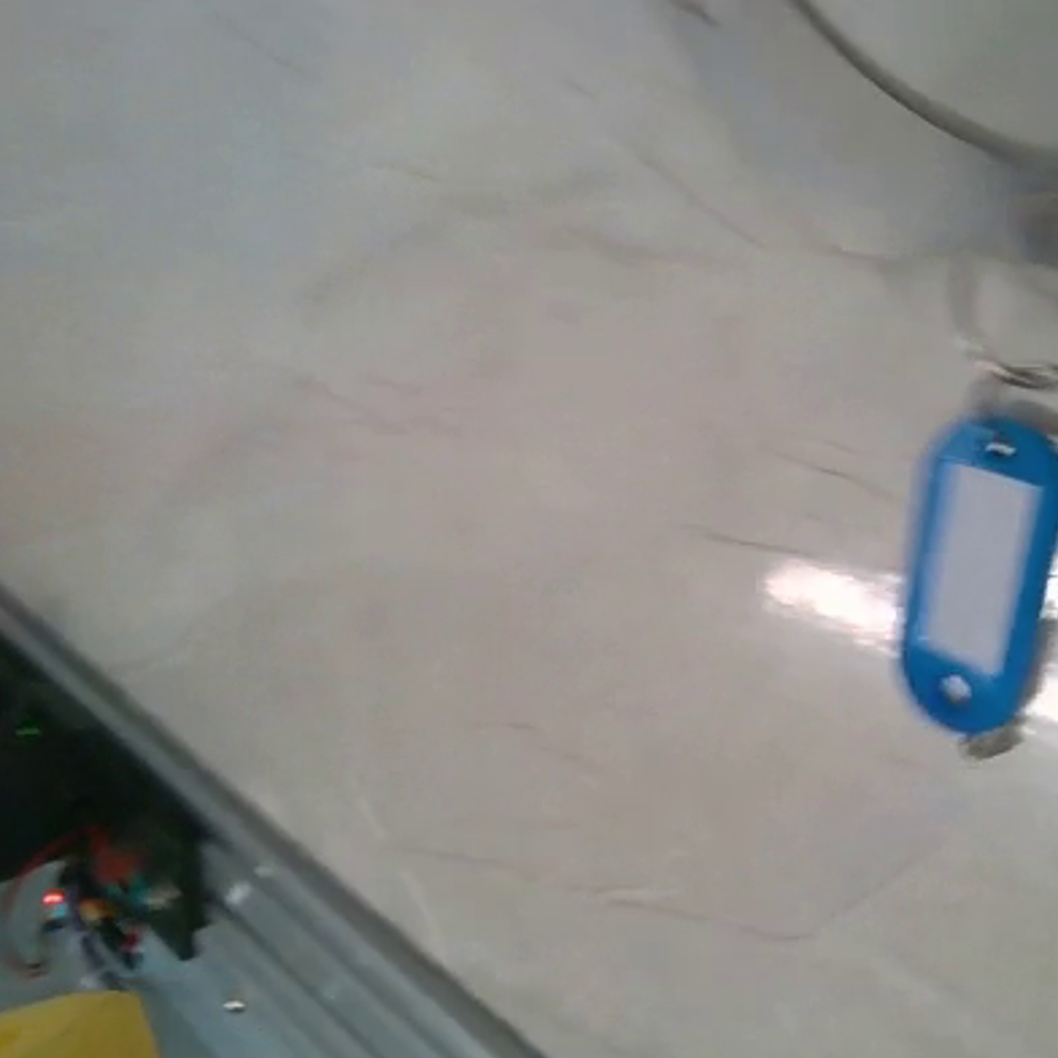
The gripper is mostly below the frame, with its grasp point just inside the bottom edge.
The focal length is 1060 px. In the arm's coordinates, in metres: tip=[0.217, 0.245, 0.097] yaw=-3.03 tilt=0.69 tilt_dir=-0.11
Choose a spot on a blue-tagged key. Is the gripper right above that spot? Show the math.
Blue-tagged key: pixel (986, 573)
Where the gripper would land: (1042, 731)
Error right in the picture ~ -0.010 m
Error up in the picture ~ 0.023 m
Picture right, in the arm's axes = (cos(yaw), sin(yaw)) = (cos(-3.03), sin(-3.03)) = (-0.994, -0.111)
Picture up, in the arm's axes = (-sin(yaw), cos(yaw)) = (0.111, -0.994)
Move = error right * picture right + error up * picture up = -0.010 * (-0.994, -0.111) + 0.023 * (0.111, -0.994) = (0.012, -0.022) m
Target = tip + move = (0.217, 0.245) + (0.012, -0.022) = (0.229, 0.223) m
Length of the move = sqrt(0.012**2 + (-0.022)**2) = 0.025 m
Lined up (within 0.02 m)? 0.025 >= 0.02, so no
